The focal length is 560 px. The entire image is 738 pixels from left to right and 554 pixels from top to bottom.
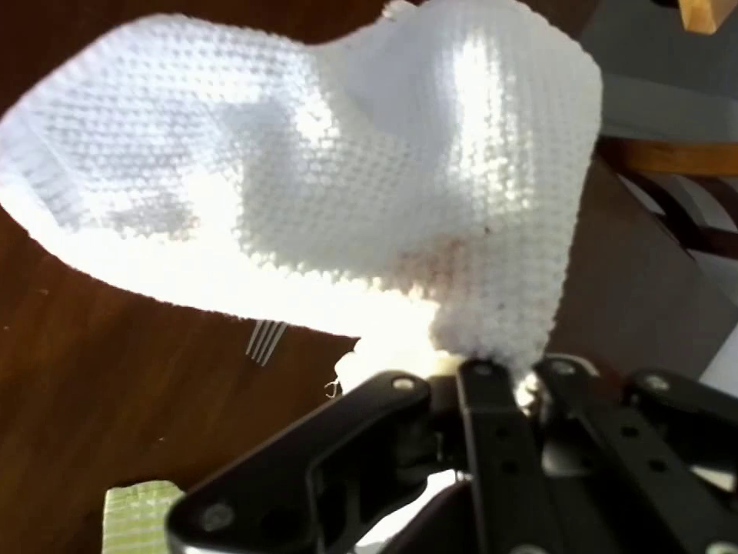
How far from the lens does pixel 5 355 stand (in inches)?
12.34

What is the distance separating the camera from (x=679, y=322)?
2.707 ft

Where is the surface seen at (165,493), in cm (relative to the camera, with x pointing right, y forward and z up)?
(-14.5, 40.7, -15.5)

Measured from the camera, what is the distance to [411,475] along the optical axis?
0.12 meters

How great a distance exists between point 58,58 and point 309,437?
9.79 inches

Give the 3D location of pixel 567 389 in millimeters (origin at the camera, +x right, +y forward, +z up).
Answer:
(42, 119, -24)

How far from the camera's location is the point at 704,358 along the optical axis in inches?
37.92

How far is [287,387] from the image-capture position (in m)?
0.44

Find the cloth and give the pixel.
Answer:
(354, 154)

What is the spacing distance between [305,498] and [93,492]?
1.175 ft

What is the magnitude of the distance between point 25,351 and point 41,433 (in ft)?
0.20

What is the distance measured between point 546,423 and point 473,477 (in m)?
0.04

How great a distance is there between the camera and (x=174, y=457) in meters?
0.41

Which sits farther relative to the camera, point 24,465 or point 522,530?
point 24,465

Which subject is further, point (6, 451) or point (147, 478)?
point (147, 478)

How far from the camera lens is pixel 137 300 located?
341 mm

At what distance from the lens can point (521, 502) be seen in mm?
78

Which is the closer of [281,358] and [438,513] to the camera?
[438,513]
